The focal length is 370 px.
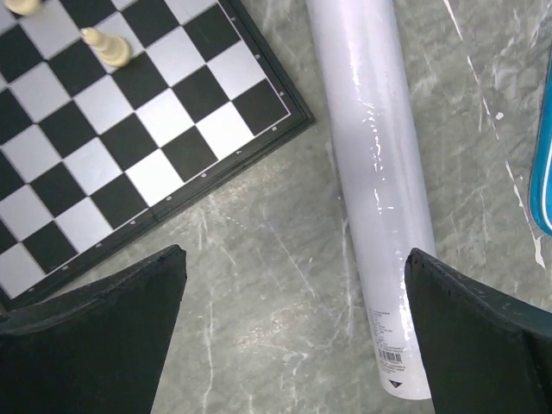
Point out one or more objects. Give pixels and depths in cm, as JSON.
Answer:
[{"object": "chessboard", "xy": [76, 129], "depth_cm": 32.1}]

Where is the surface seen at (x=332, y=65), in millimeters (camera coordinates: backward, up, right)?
(-280, 108, 43)

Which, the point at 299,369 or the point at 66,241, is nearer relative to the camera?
the point at 66,241

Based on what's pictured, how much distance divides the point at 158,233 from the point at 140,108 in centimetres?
11.0

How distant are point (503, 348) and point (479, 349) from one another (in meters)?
0.011

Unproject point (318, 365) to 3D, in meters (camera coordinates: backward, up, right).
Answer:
(-0.352, -0.152, 0.041)

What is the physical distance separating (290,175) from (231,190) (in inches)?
2.14

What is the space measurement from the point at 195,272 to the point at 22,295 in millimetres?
145

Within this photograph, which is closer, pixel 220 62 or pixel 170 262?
pixel 170 262

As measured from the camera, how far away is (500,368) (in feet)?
0.230

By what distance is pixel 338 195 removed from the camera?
0.336 m

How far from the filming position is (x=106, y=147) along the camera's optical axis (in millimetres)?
321

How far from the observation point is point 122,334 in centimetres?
10.3

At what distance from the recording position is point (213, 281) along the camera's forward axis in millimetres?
349

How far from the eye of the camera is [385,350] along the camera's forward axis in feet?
0.964

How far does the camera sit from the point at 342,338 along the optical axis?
348 mm

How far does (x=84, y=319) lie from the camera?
8.6 cm

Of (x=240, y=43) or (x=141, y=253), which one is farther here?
(x=141, y=253)
